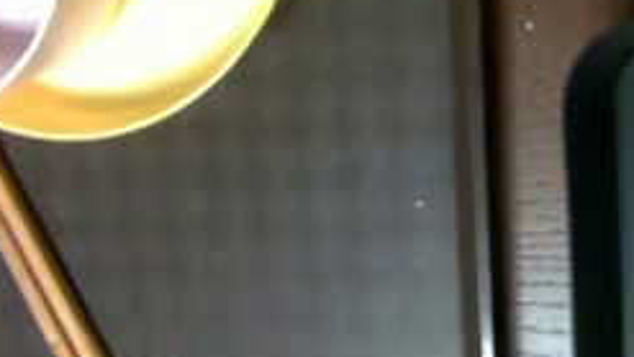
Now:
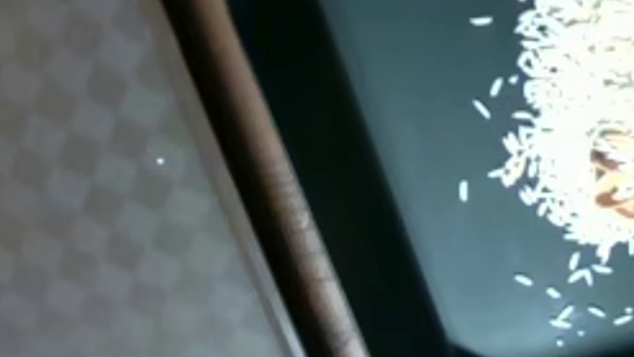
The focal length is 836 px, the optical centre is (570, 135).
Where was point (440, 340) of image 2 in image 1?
out of view
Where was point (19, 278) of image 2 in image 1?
[255, 270]
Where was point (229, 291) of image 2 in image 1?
[439, 340]
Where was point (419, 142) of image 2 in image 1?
out of view
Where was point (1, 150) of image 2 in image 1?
[283, 153]
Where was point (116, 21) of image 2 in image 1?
[426, 71]
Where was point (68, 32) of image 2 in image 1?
[380, 68]
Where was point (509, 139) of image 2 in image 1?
out of view
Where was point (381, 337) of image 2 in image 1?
out of view
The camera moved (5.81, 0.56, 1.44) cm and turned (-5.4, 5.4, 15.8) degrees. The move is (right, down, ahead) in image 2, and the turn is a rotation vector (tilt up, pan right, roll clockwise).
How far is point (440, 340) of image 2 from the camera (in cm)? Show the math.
Same point in image 1: out of view, so can't triangulate
Estimated depth: about 27.6 cm
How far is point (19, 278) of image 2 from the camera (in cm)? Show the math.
Same point in image 1: (255, 270)
Lens distortion: too large to triangulate
Estimated depth: about 27.6 cm
